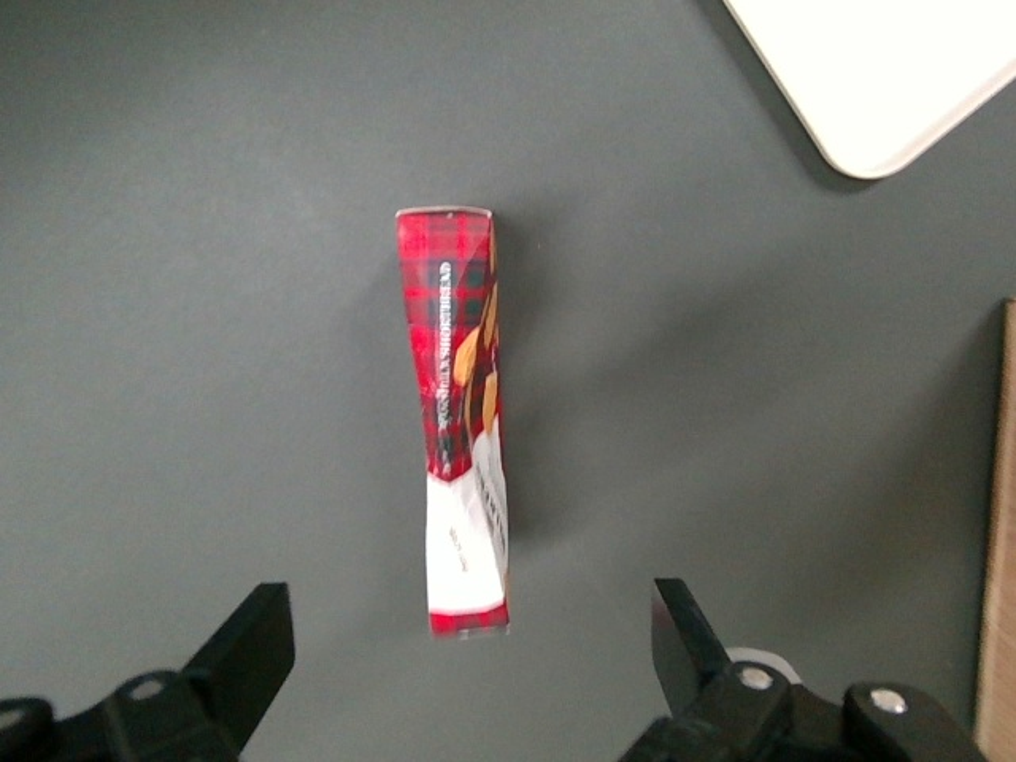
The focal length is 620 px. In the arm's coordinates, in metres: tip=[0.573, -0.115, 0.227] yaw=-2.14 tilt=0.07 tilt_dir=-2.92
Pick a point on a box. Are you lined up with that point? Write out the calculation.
Box: at (461, 423)
Going straight down, the gripper lands at: (471, 442)
Gap right in the image ≈ -0.004 m
Gap up in the image ≈ 0.010 m
Image right, in the arm's axes = (cos(yaw), sin(yaw)) = (cos(-2.14), sin(-2.14)) = (-0.539, -0.842)
Image up, in the arm's axes = (-sin(yaw), cos(yaw)) = (0.842, -0.539)
Move = gap right · image right + gap up · image up = -0.004 · (-0.539, -0.842) + 0.010 · (0.842, -0.539) = (0.011, -0.002) m
Target = tip + move = (0.573, -0.115) + (0.011, -0.002) = (0.584, -0.117) m
Length of the move = √(0.011² + (-0.002)²) = 0.011 m
Lined up (within 0.02 m)? 0.011 < 0.02, so yes
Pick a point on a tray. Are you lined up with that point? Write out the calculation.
Tray: at (889, 72)
Going straight down, the gripper lands at: (471, 442)
Gap right in the image ≈ 0.242 m
Gap up in the image ≈ 0.184 m
Image right, in the arm's axes = (cos(yaw), sin(yaw)) = (cos(-2.14), sin(-2.14)) = (-0.539, -0.842)
Image up, in the arm's axes = (-sin(yaw), cos(yaw)) = (0.842, -0.539)
Move = gap right · image right + gap up · image up = 0.242 · (-0.539, -0.842) + 0.184 · (0.842, -0.539) = (0.024, -0.303) m
Target = tip + move = (0.573, -0.115) + (0.024, -0.303) = (0.597, -0.418) m
Length of the move = √(0.024² + (-0.303)²) = 0.304 m
Lined up (within 0.02 m)? 0.304 ≥ 0.02, so no
